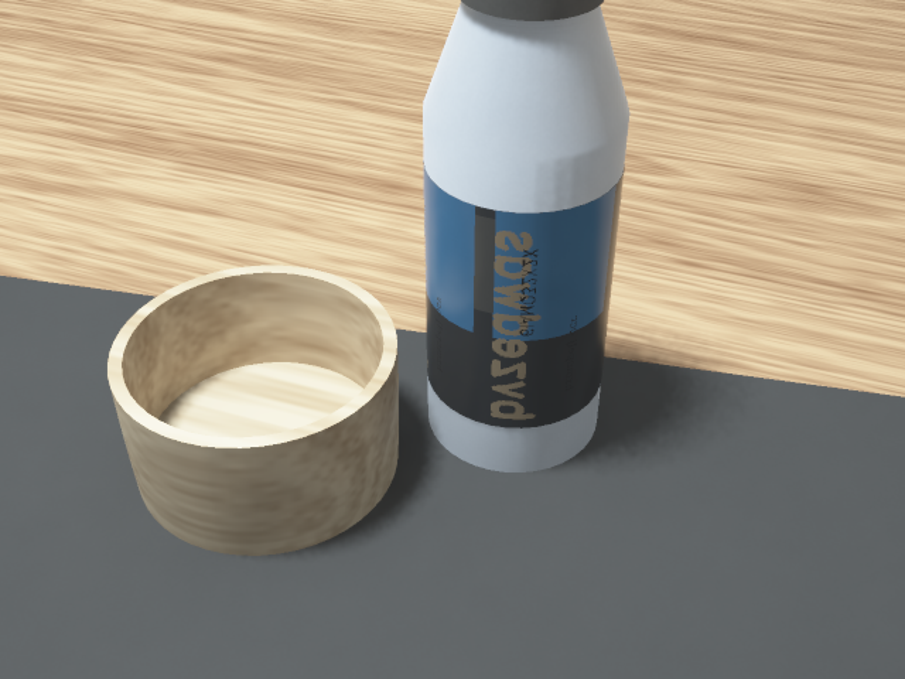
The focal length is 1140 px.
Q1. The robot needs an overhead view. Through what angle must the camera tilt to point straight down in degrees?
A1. 51

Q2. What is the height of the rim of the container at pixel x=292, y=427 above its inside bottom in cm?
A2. 3

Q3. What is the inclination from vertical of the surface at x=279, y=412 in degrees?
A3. 90

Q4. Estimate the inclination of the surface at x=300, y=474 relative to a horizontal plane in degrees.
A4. 89

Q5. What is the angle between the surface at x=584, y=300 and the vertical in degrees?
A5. 0

